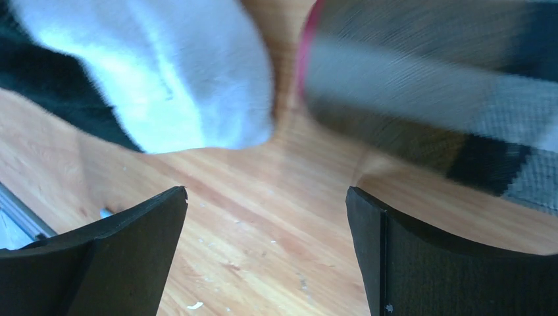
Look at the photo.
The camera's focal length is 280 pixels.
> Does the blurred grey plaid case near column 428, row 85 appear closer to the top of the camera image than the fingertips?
Yes.
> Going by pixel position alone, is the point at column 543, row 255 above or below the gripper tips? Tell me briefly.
In the photo, the point at column 543, row 255 is below the gripper tips.
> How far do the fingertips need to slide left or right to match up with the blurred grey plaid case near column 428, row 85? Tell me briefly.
7 centimetres to the right, roughly.
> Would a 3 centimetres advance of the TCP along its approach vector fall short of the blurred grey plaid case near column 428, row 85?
No
